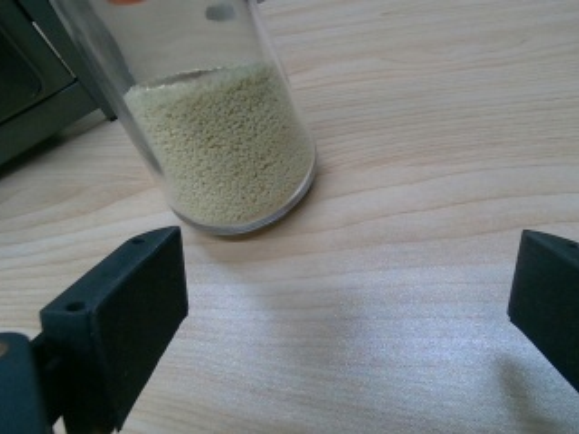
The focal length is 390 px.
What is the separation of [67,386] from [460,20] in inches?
10.92

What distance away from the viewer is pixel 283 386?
122 millimetres

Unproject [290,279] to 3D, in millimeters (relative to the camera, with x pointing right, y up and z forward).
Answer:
(1, -23, 148)

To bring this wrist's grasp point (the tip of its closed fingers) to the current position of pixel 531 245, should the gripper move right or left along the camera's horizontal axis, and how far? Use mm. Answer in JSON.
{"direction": "right", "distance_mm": 36}

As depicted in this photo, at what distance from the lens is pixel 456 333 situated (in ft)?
0.384

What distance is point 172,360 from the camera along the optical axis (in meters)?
0.139

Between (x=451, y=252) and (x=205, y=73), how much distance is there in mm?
102

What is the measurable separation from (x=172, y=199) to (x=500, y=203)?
0.128 meters

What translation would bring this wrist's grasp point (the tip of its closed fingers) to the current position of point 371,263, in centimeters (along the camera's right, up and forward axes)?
(1.5, -1.0, 3.1)

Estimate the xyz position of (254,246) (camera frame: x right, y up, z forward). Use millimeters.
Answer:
(-14, -12, 164)

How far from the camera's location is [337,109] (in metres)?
0.214

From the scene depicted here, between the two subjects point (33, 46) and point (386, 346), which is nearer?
point (386, 346)

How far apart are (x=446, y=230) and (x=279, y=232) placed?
2.60 inches

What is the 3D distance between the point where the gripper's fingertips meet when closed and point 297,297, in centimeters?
4.0

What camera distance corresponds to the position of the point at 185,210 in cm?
16.1

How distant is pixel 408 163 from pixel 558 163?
5.8 cm

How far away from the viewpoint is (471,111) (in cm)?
18.3

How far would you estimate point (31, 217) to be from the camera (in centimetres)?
22.5

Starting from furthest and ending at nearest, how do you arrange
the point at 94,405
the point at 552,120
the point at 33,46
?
the point at 33,46, the point at 552,120, the point at 94,405

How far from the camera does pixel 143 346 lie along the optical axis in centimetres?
7.8

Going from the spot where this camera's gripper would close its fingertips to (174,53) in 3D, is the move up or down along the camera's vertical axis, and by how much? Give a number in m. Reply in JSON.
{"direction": "up", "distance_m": 0.055}

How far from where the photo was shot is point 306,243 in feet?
0.516

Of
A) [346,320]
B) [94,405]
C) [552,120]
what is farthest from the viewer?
[552,120]

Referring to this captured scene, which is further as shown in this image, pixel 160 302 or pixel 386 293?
pixel 386 293

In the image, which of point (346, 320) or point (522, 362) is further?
point (346, 320)

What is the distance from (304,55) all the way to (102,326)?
24.5 centimetres

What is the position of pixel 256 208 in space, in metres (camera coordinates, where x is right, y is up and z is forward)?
(-0.013, 0.003, 0.154)
